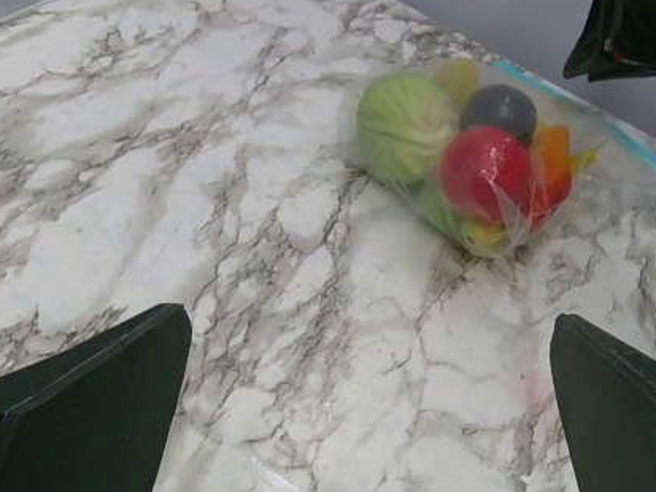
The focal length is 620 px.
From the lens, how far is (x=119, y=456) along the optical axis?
11.8 cm

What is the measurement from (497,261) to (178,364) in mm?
442

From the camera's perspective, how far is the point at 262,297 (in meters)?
0.486

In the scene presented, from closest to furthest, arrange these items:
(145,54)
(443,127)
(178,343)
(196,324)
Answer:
(178,343) → (196,324) → (443,127) → (145,54)

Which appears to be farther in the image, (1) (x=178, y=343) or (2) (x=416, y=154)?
(2) (x=416, y=154)

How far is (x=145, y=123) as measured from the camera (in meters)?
0.588

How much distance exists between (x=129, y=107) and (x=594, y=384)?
56.0 cm

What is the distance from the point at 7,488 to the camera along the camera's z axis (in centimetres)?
8.6

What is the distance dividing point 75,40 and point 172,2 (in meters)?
0.126

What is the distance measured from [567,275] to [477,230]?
11.6 centimetres

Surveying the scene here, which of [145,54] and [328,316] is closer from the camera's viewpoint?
[328,316]

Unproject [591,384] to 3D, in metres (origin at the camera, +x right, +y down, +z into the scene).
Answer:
(0.050, 0.026, 0.113)

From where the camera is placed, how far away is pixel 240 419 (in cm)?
42.1

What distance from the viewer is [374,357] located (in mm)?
466

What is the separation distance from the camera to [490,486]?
0.415 metres

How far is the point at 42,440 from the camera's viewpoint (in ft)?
0.306

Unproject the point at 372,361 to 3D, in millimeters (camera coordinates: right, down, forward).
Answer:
(34, 86, 465)

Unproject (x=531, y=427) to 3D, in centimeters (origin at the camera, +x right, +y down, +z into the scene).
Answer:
(15.1, 13.5, 44.8)

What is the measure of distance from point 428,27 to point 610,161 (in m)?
0.286

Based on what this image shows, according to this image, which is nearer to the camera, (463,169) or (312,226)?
(463,169)

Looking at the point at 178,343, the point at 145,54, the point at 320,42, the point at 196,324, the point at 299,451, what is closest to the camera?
the point at 178,343

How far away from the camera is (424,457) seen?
16.61 inches

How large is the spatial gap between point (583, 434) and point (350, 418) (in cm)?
32.8
